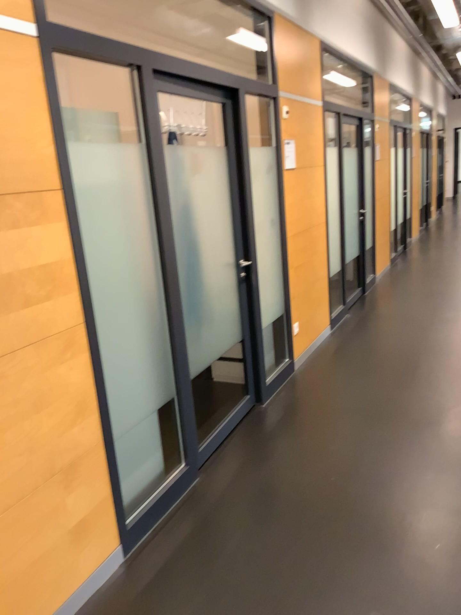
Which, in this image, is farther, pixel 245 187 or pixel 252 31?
pixel 252 31

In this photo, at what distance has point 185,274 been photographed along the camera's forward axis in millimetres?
2752

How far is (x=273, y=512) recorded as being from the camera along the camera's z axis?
95.5 inches

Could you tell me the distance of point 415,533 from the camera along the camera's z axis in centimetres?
220

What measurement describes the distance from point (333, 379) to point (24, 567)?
2.64 meters

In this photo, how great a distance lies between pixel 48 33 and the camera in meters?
1.75

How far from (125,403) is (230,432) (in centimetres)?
101

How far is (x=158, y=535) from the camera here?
233cm

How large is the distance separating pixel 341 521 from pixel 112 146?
1951mm

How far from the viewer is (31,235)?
1.73 m

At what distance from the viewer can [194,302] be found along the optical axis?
9.38 feet

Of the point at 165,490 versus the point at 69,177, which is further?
the point at 165,490

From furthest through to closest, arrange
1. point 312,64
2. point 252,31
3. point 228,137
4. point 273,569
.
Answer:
1. point 312,64
2. point 252,31
3. point 228,137
4. point 273,569

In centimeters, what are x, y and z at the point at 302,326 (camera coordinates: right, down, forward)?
(63, 22, 440)

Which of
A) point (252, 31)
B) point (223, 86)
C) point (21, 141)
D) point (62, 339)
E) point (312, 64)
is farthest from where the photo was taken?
point (312, 64)

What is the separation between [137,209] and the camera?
2.35 m

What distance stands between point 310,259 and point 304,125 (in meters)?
1.14

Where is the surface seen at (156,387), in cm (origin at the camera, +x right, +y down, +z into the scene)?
(-37, 43, 255)

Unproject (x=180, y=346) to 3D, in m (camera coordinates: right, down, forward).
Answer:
(-0.25, 0.23, 2.57)

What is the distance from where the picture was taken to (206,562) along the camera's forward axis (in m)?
2.15

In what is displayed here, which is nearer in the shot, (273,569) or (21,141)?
(21,141)

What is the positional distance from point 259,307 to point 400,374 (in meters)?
1.25

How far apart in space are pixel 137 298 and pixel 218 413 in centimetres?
139
